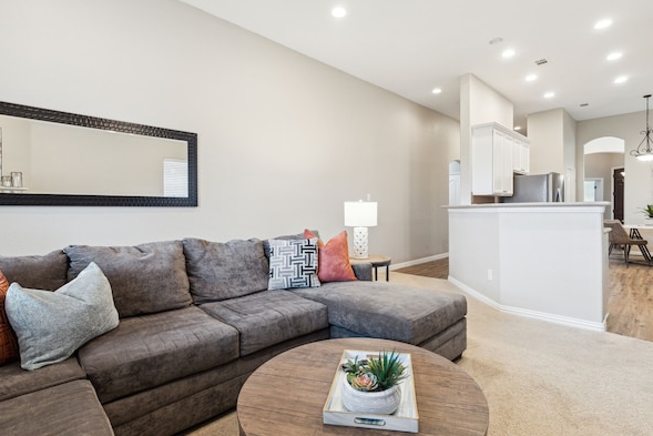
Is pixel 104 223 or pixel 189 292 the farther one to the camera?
pixel 104 223

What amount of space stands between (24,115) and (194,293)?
1.74 metres

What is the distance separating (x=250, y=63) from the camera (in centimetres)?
382

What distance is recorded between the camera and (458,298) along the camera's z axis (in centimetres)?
242

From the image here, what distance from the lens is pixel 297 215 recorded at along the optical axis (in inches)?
171

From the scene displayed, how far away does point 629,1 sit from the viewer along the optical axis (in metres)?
3.33

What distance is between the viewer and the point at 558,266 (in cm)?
315

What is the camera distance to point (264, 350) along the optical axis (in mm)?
2052

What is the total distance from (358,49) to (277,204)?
7.20ft

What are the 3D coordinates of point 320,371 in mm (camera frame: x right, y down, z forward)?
(-23, 631, 1410)

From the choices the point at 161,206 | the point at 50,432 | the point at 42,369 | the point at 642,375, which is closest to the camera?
the point at 50,432

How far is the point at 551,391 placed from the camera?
200cm

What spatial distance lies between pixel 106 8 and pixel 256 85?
1.45 m

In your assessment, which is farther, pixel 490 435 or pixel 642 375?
pixel 642 375

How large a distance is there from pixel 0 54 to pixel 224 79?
5.54 ft

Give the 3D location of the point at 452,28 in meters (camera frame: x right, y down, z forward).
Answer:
(1.42, -2.13, 3.85)

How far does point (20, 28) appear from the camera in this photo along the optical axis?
2495 millimetres

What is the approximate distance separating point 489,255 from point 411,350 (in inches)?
104

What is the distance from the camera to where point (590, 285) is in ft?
9.75

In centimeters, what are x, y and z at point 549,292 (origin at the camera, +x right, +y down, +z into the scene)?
(212, 71, 322)

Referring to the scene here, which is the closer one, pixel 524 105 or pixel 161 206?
pixel 161 206

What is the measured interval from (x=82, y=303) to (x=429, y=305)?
1.93m

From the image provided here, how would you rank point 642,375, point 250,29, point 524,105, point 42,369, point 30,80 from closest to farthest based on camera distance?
point 42,369 < point 642,375 < point 30,80 < point 250,29 < point 524,105
